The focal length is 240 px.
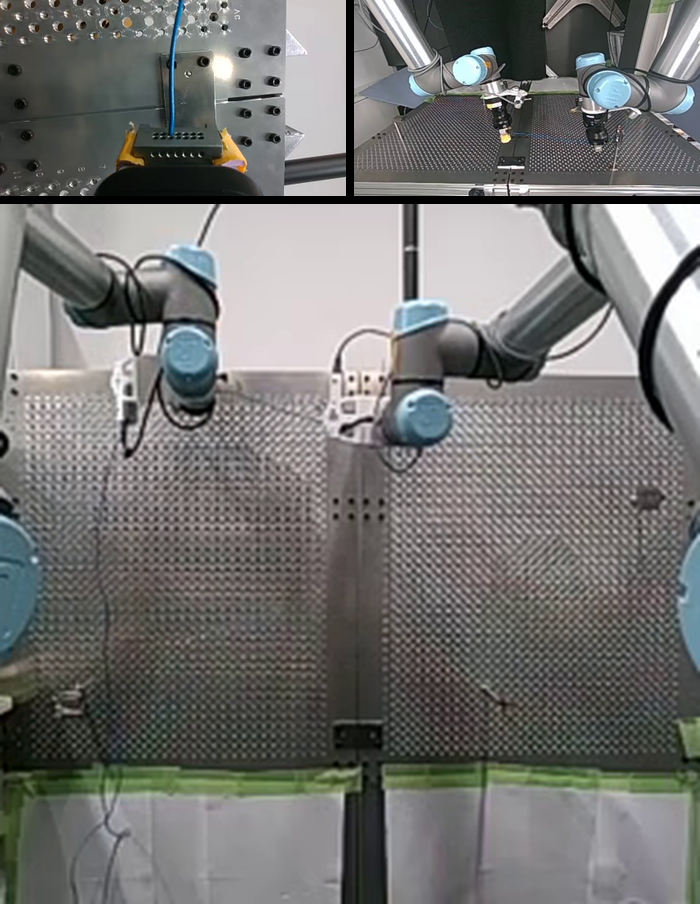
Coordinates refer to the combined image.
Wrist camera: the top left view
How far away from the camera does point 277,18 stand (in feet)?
0.78

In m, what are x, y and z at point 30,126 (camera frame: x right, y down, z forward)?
(-0.133, 0.020, 0.229)

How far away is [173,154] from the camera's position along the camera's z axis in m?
0.11

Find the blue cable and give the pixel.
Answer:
(173, 73)

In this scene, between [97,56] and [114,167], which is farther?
[114,167]

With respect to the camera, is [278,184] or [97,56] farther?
[278,184]

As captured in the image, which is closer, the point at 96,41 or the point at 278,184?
the point at 96,41

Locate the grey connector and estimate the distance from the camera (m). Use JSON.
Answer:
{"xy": [177, 140], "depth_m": 0.116}

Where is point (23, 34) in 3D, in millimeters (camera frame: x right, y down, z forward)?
(-131, -61, 214)

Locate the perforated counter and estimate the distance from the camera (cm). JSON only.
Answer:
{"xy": [82, 82], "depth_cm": 22.7}

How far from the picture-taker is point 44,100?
22.6 centimetres

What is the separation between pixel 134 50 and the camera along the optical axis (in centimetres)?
22.7

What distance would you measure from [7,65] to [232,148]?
0.683ft

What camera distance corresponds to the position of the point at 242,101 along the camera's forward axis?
24.8cm

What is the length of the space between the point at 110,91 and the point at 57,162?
3.37 inches

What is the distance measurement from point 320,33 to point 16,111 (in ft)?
1.05

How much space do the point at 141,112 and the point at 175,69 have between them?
0.05 metres

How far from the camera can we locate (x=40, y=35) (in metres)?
0.22

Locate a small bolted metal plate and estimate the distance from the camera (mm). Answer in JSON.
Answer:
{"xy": [196, 94], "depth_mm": 237}

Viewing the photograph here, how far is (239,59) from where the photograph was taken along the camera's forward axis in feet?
0.79

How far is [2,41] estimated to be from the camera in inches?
8.36
